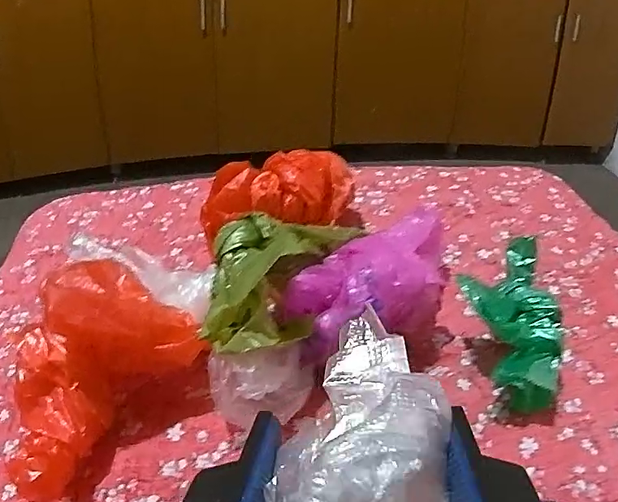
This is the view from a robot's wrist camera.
Input: Work out how far pixel (477, 127) is from the camera's viewpoint. (in millimetres) A rough figure will do. Answer in a sentence.
Output: From where the picture was taken, pixel (477, 127) is about 1698 millimeters away.
Input: How far is pixel (439, 326) from pixel (494, 62), in millimetres? A rough figure will do. Answer in a sentence.
Output: The 3D distance between pixel (439, 326) and pixel (494, 62) comes to 1536 millimeters.
Input: Can you tell how far pixel (100, 178) is from the camera, in millimetres? A rough figure will do. Answer in a sentence.
Output: The distance from the camera to pixel (100, 178) is 1651 millimeters.
Input: Which would the camera see as farther away: pixel (192, 387) or pixel (494, 62)? Answer in a sentence.
Output: Between pixel (192, 387) and pixel (494, 62), the object deeper in the scene is pixel (494, 62).
Input: What's the depth to pixel (177, 361), in millimetres? A rough figure will do. Answer in a sentence.
Output: The range from the camera to pixel (177, 361) is 235 millimeters.
Input: Say which is more distant from the camera: pixel (439, 326) or pixel (81, 350). Answer in a sentence.
Output: Between pixel (81, 350) and pixel (439, 326), the one that lies farther from the camera is pixel (439, 326).
